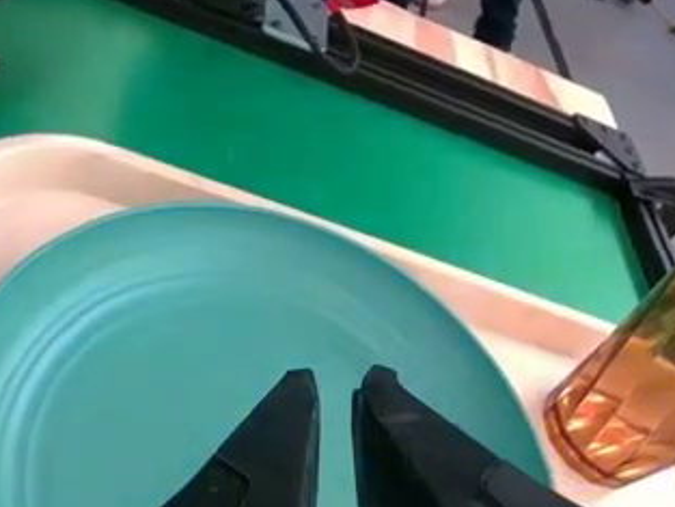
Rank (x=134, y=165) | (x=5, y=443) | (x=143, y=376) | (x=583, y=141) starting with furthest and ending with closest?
(x=583, y=141) → (x=134, y=165) → (x=143, y=376) → (x=5, y=443)

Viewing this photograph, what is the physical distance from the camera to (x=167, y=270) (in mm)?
316

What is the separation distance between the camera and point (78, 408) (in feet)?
0.877

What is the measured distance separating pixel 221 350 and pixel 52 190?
0.123 m

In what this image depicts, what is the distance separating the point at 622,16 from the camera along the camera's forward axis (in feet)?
12.588

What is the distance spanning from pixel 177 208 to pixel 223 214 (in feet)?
0.076

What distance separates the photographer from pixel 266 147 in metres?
0.447

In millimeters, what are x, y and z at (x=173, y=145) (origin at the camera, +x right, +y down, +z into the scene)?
(-98, -64, 412)

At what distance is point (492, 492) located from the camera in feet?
0.221

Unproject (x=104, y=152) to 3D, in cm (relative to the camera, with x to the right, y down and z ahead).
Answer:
(-12.0, -5.2, 35.4)

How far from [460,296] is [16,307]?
24.2cm

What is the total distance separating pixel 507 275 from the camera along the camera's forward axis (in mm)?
463

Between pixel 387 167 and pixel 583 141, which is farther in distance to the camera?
pixel 583 141

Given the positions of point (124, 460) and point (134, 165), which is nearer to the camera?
point (124, 460)

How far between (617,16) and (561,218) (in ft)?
12.162

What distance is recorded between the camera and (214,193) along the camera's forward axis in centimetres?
36.7

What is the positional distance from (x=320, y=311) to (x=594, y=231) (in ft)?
0.945

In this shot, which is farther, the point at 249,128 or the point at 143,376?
the point at 249,128

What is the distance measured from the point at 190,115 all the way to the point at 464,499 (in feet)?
1.317

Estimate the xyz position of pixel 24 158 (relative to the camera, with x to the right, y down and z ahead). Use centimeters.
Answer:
(-15.3, -4.6, 33.2)

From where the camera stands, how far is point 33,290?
270 millimetres

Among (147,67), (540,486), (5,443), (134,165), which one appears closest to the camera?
(540,486)

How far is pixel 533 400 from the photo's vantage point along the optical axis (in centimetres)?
39.5
